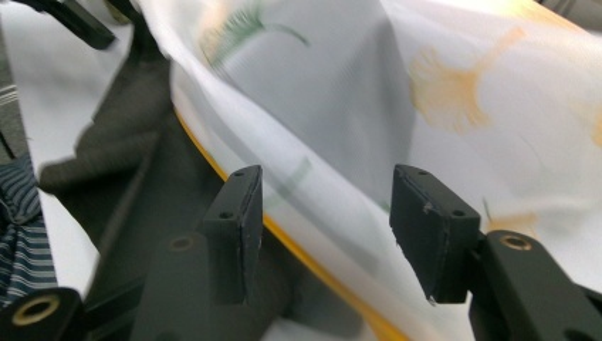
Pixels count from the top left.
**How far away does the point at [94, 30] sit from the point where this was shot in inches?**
approximately 9.3 in

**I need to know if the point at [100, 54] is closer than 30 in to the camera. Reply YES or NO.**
YES

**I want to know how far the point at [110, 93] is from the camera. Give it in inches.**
approximately 11.5 in

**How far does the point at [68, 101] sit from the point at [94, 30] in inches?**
approximately 3.6 in

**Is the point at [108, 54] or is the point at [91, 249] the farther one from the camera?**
the point at [108, 54]

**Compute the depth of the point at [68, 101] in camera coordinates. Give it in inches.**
approximately 11.4 in

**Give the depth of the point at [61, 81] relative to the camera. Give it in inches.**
approximately 11.9 in

